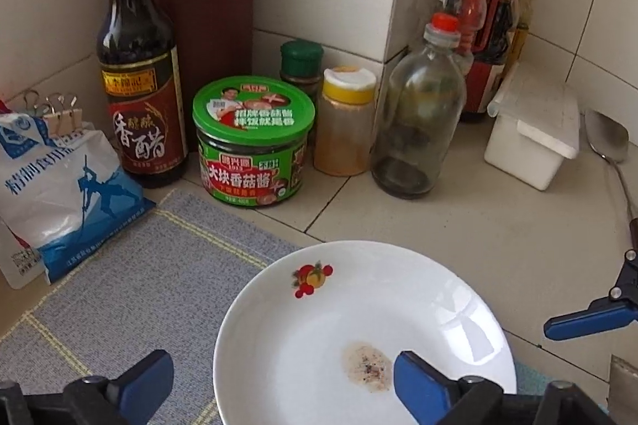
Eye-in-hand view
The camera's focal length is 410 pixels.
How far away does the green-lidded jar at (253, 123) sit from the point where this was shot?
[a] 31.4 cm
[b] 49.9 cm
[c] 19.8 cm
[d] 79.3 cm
a
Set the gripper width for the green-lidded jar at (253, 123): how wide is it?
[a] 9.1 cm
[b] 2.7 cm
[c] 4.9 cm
a
